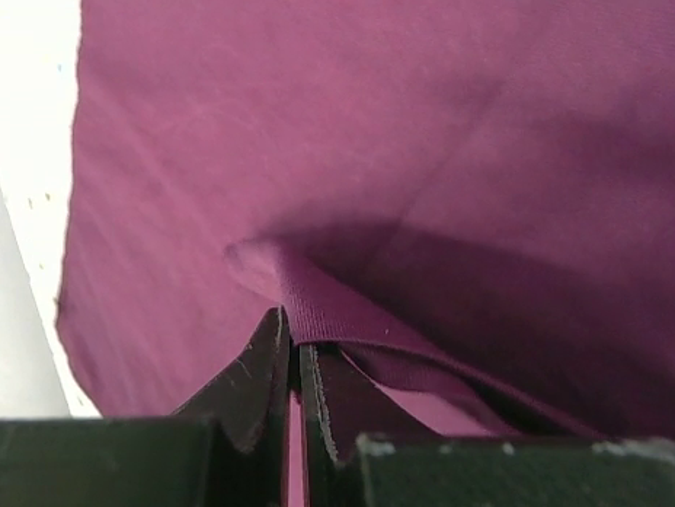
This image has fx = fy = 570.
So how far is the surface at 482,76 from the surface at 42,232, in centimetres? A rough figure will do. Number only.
43
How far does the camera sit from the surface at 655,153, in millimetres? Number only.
112
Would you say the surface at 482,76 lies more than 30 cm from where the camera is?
No.
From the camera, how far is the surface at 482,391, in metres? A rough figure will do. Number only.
0.15
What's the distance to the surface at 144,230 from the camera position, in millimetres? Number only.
298
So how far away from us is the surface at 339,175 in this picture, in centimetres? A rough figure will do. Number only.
18
